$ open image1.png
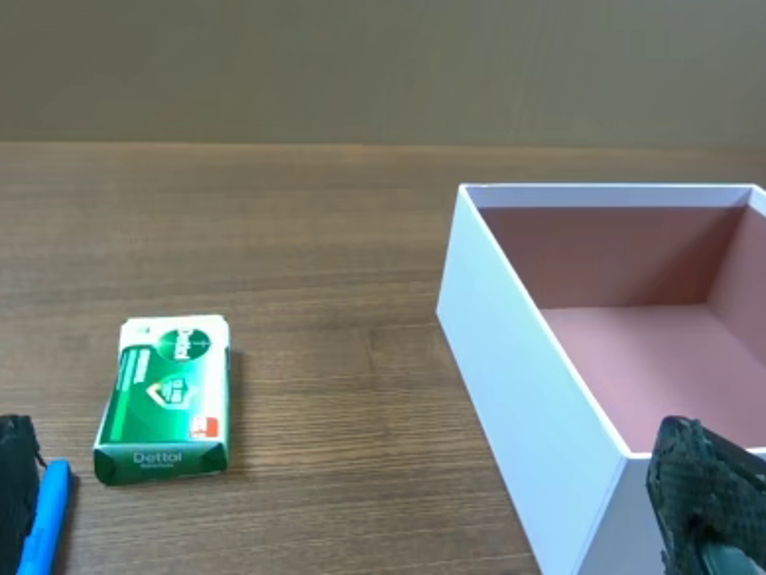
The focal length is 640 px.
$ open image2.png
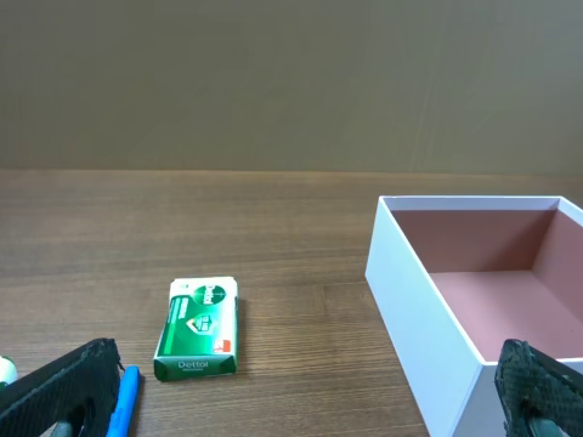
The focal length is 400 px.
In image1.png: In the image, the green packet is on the left.
